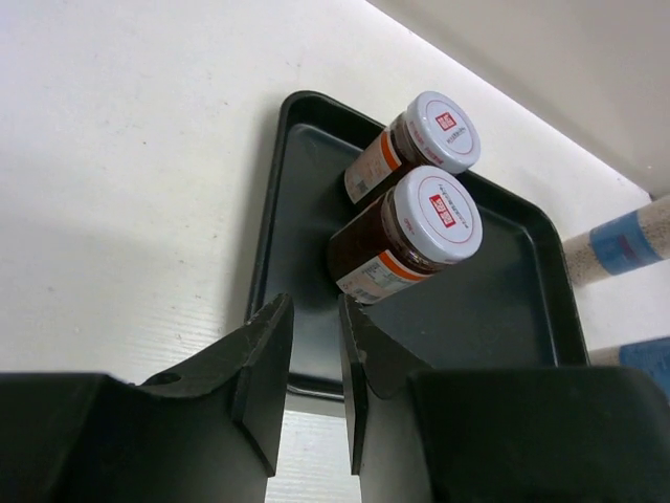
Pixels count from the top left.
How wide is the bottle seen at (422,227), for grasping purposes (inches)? 2.3
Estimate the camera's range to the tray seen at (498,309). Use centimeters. 38.6
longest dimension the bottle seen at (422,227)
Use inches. 4.2
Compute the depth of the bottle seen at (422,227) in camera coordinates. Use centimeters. 22.3
